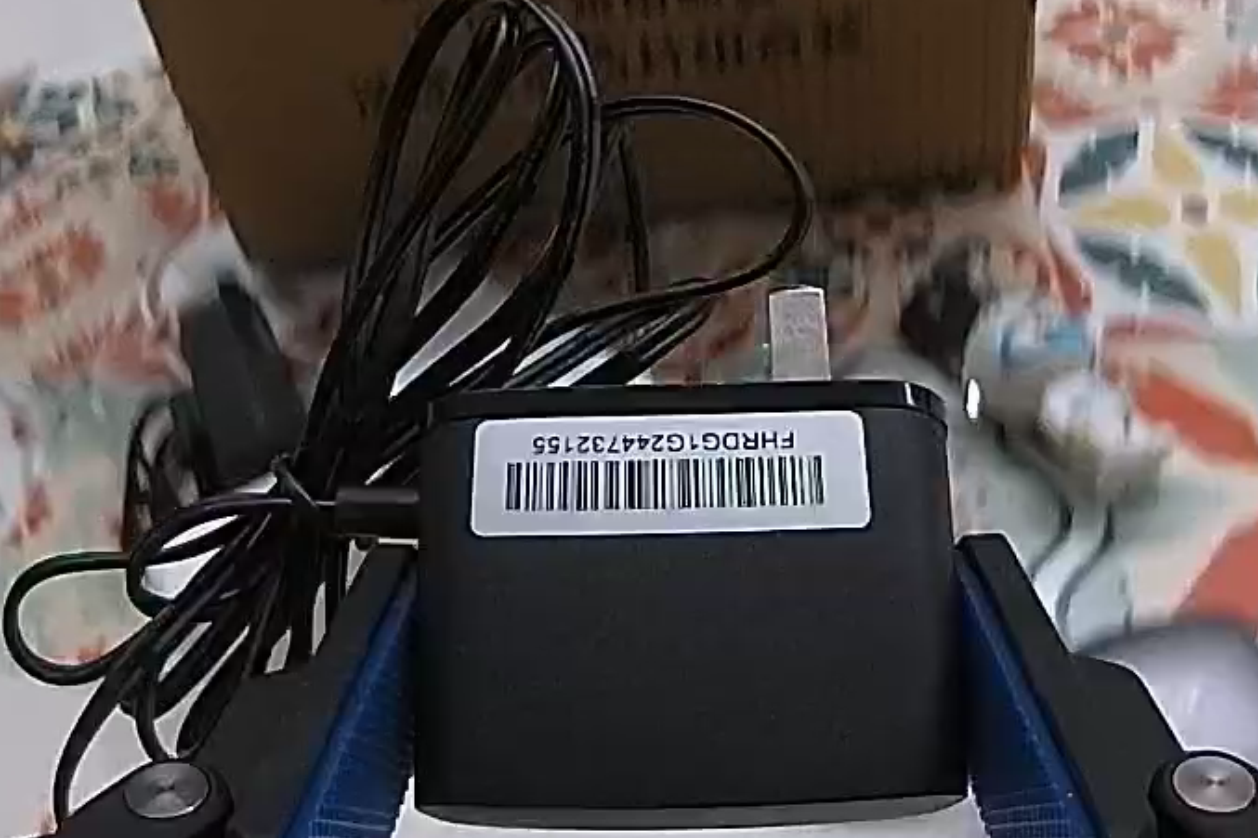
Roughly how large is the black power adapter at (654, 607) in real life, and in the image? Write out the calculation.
Physical size ≈ 5.0 cm
Edge pixels: (414, 611), (958, 602)
Size in the image = √((958 − 414)² + (611 − 602)²) = 544 px
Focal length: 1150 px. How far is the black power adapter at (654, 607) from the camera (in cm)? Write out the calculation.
Depth = focal length × physical size / size in the image = 1150 × 5.0 / 544 = 10.6 cm
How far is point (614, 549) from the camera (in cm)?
10.2
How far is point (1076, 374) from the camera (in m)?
0.23
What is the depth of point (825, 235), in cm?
31.2
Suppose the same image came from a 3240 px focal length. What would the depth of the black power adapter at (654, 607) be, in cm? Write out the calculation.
Depth = focal length × physical size / size in the image = 3240 × 5.0 / 544 = 29.8 cm
